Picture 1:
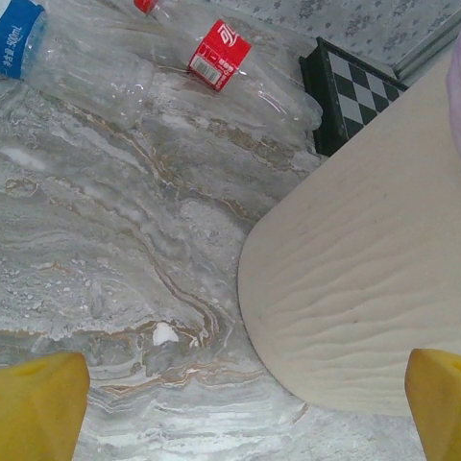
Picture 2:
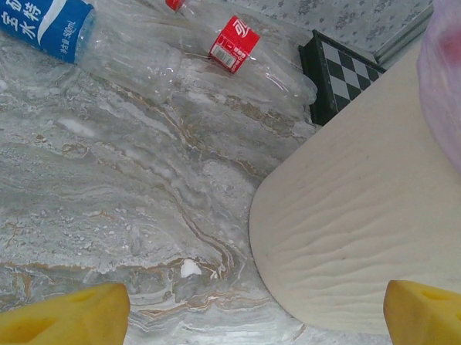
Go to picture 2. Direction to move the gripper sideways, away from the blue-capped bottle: right.
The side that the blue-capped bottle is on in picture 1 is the left.
